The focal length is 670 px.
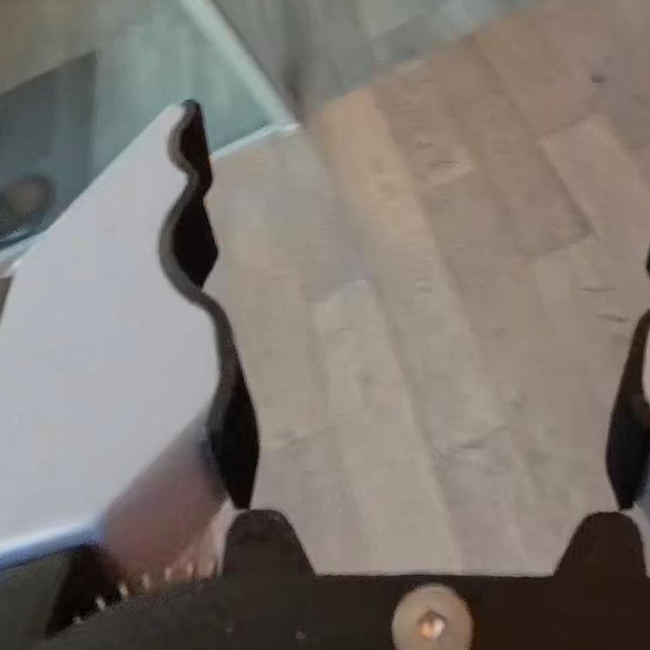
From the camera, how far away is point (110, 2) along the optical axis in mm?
2755

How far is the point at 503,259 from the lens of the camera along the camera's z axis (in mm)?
1447

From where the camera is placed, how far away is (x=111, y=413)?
79mm

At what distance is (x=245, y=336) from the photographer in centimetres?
167.4

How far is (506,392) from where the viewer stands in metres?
1.326

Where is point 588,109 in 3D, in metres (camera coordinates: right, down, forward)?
(0.653, -0.534, 1.505)

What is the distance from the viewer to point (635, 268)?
1.301 meters

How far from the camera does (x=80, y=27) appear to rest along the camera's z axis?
9.054 feet

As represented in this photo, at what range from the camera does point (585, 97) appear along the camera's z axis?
4.994 ft

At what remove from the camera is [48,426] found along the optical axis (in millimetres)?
79
